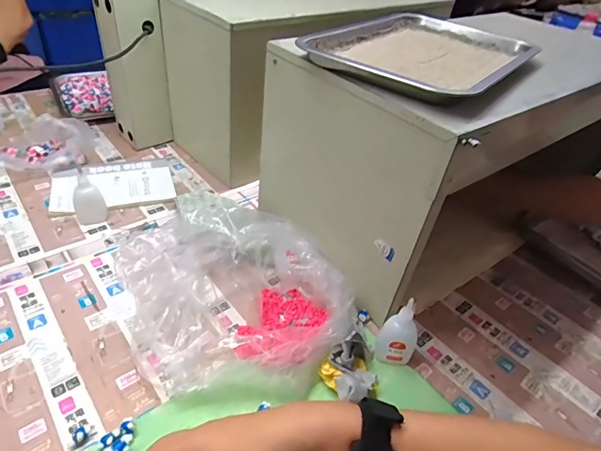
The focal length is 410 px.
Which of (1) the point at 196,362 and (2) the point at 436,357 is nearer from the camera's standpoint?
(1) the point at 196,362

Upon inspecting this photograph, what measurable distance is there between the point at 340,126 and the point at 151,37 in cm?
45.6

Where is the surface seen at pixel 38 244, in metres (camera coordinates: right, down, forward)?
(-0.386, 0.028, 0.585)

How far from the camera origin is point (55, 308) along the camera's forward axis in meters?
0.505

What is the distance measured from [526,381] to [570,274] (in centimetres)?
20.3

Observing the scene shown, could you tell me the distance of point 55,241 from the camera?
59.6cm

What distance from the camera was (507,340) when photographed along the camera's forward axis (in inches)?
20.50

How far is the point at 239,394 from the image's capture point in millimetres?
432

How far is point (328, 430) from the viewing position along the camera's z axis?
291 mm

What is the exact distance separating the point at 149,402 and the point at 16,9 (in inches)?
41.54

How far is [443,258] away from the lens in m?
0.596

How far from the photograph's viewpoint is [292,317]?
0.529 meters

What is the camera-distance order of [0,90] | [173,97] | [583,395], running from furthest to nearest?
[0,90], [173,97], [583,395]

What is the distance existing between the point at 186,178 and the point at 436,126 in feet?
1.665

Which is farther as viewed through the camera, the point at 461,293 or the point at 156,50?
the point at 156,50

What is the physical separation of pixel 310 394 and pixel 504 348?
0.254 m

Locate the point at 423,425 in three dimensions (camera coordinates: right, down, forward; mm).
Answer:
(90, 146, 297)

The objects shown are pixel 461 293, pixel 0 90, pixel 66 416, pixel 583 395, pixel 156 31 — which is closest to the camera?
pixel 66 416

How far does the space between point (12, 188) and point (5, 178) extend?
3.9 centimetres

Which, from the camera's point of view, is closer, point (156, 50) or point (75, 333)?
point (75, 333)

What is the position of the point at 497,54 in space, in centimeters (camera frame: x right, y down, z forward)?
(26.8, -23.3, 57.0)

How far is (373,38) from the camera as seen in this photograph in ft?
1.904

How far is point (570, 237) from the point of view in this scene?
1.975ft
